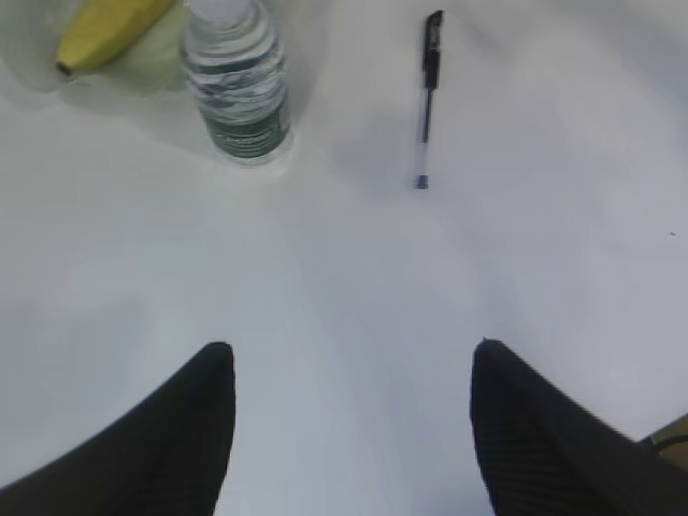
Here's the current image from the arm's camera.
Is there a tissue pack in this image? no
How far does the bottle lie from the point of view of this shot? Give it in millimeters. about 293 millimetres
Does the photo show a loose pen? yes
